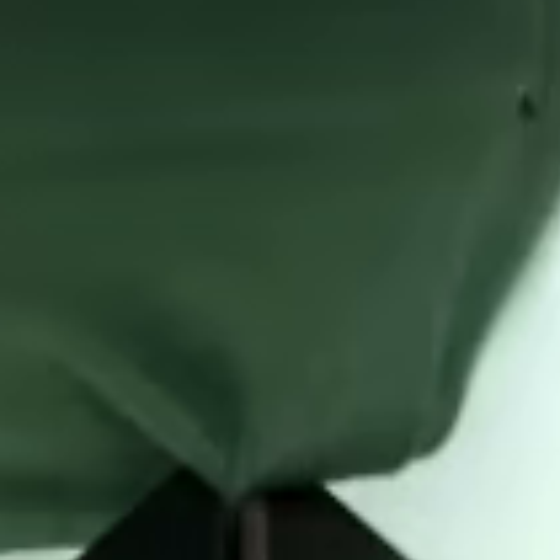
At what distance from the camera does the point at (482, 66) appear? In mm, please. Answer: About 272 mm from the camera.
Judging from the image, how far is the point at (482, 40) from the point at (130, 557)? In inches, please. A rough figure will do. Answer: My estimate is 6 in.
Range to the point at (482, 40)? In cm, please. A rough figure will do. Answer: Roughly 27 cm.
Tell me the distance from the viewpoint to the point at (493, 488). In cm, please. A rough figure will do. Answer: The camera is 31 cm from the point at (493, 488).
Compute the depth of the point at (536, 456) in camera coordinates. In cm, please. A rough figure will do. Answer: Looks like 30 cm.
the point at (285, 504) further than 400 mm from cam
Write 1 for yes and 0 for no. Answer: 0
